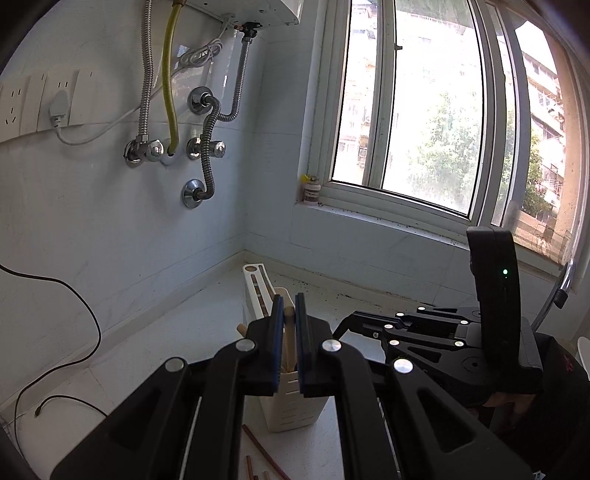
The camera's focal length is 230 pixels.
Input: What's the depth to point 149,230? Reply in plain English.
Output: Maybe 14.8 inches.
Input: Need to know if the white countertop seen at 177,340 is further from the camera than the cream utensil holder seen at 291,403. (Y/N)
Output: Y.
Input: For this image, determine the depth of the small bottle seen at 312,188. Reply in plain English.
Output: That's 23.5 inches.
Input: How far are the small bottle seen at 312,188 and the white countertop seen at 177,340 from each other? Reply in plain English.
Output: The distance is about 19.4 inches.
Input: Which of point 422,208 and point 171,198 is the camera farther from? Reply in plain English.
Output: Point 422,208 is further.
